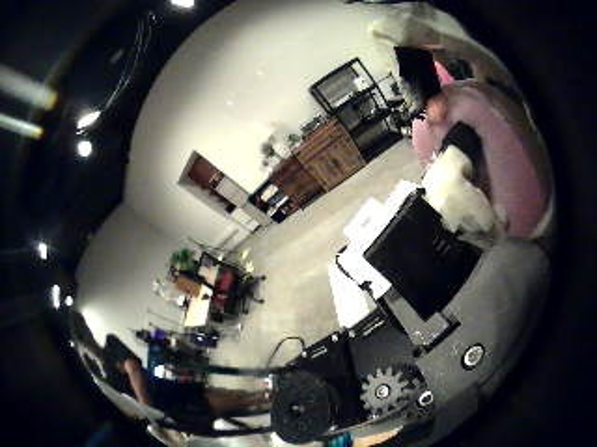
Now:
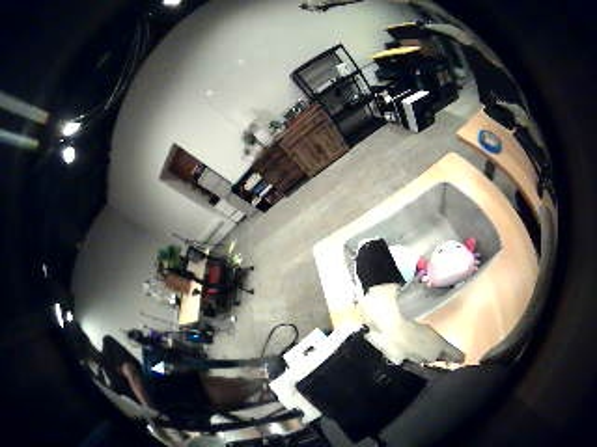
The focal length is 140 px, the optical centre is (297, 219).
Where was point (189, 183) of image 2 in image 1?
[207, 190]
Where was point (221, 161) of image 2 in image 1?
[239, 170]
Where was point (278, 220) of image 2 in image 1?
[293, 232]
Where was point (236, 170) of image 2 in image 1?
[253, 181]
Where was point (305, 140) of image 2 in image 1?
[322, 154]
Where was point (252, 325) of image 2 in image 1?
[259, 334]
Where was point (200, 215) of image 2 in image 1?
[216, 221]
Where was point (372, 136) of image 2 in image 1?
[388, 151]
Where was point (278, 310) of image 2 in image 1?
[287, 322]
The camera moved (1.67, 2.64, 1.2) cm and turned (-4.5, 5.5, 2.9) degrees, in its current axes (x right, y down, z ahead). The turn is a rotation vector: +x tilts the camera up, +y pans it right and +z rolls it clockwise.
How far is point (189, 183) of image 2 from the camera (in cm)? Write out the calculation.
Same point in image 1: (207, 190)
Lens distortion: too large to triangulate
Estimated depth ≈ 250.2 cm
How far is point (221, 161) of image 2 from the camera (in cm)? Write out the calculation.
Same point in image 1: (239, 170)
Lens distortion: too large to triangulate
Estimated depth ≈ 210.5 cm
